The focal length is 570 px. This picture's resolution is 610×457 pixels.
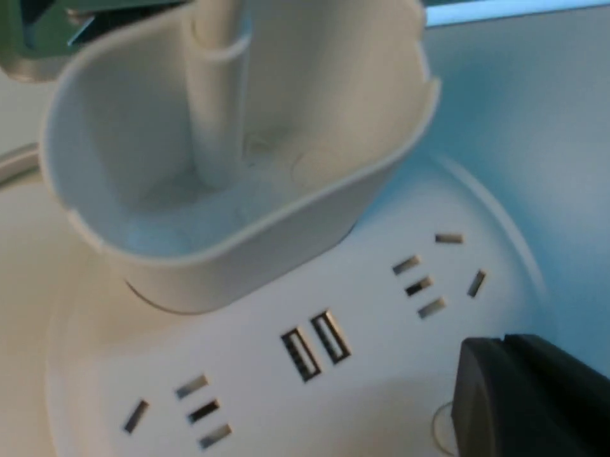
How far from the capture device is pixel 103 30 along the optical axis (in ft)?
0.589

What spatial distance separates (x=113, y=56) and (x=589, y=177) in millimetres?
157

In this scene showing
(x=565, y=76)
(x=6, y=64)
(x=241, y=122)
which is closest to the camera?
(x=241, y=122)

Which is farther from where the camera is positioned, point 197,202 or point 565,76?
point 565,76

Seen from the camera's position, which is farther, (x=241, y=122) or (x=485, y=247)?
(x=485, y=247)

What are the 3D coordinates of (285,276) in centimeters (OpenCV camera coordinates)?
(-0.5, 1.2, 14.2)

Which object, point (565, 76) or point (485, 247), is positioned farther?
point (565, 76)

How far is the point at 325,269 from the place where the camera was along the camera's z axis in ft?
0.470

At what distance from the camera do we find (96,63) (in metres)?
0.099

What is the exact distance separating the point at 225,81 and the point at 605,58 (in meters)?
0.156

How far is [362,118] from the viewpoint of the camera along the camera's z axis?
0.453 feet

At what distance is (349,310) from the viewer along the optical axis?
140 millimetres

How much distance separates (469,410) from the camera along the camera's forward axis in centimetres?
11.0

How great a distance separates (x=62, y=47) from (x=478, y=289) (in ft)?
0.466

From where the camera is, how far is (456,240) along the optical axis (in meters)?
0.151

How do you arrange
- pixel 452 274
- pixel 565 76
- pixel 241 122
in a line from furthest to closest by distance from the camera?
pixel 565 76 > pixel 452 274 > pixel 241 122

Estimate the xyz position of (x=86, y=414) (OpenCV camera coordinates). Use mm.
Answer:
(-49, 42, 128)

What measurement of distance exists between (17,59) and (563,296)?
183 millimetres

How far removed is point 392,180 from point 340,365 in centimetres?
5.1

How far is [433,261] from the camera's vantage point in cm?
14.7

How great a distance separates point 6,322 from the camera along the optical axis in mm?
157

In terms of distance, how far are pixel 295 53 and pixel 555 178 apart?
10.5 cm

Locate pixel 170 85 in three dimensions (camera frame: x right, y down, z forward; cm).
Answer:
(-2.7, -2.9, 11.5)
